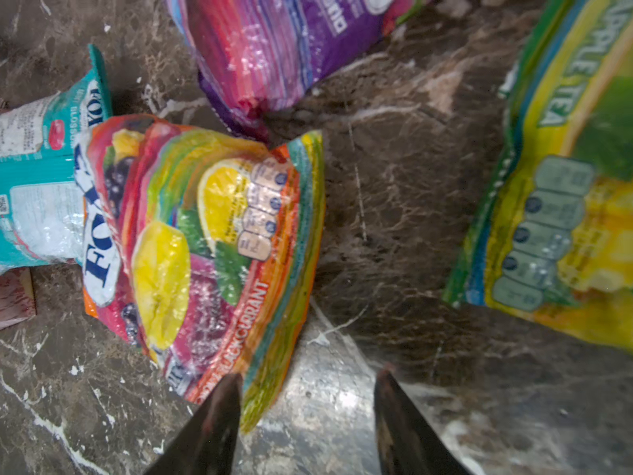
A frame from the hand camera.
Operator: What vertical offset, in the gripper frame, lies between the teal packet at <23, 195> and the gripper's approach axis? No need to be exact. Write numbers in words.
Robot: Three centimetres up
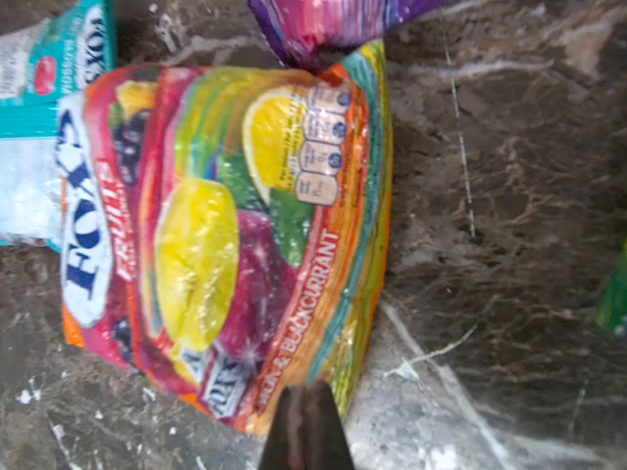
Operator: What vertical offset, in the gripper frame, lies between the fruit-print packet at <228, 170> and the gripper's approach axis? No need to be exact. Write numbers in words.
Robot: Four centimetres up
